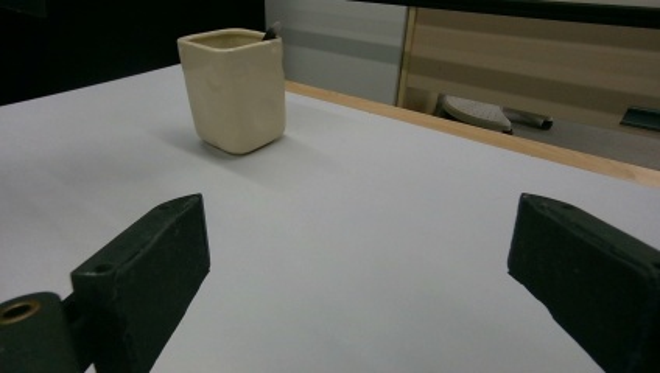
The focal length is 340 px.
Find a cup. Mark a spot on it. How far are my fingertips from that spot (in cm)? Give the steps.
Where the fingertips would meet: pixel (356, 205), depth ≈ 11.2 cm
Cup: pixel (229, 61), depth ≈ 29.3 cm
Ahead = object depth - fingertip depth = 29.3 - 11.2 = 18.1 cm
Right of the fingertips ≈ -9.6 cm
Down from the fingertips ≈ -11.5 cm
Straight-line distance = √(ahead² + right² + down²) = √(18.1² + (-9.6)² + (-11.5)²) = 23.5 cm
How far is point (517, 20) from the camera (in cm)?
118.1
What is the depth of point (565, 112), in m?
1.25
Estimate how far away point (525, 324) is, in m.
0.20
